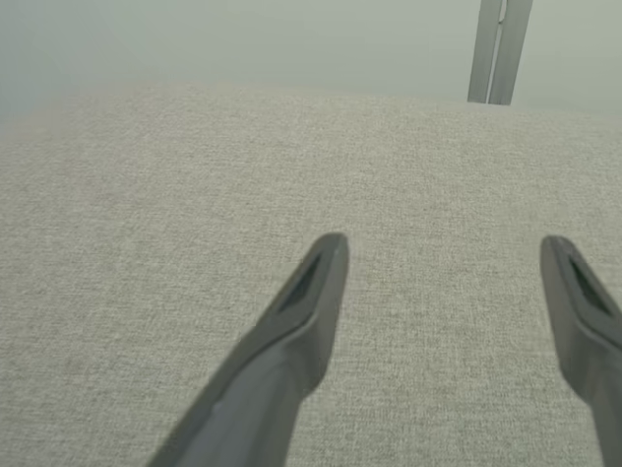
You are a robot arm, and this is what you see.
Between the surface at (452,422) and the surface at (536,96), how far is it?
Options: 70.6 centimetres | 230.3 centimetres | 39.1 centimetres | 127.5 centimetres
70.6 centimetres

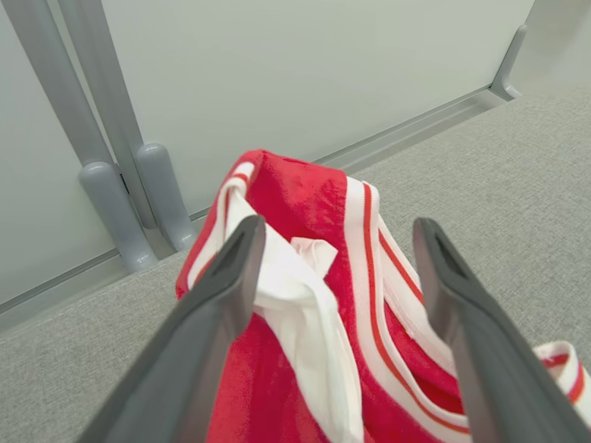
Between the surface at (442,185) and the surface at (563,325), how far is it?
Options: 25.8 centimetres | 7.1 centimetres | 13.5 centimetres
13.5 centimetres

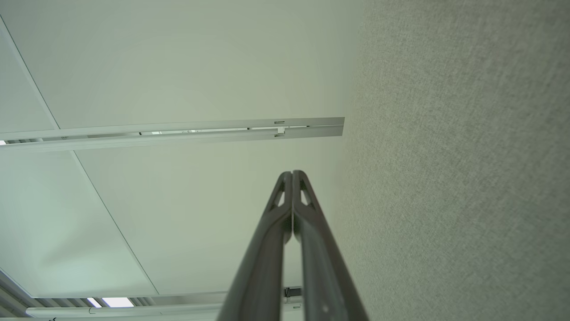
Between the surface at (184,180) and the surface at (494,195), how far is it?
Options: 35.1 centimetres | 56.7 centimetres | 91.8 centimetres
91.8 centimetres

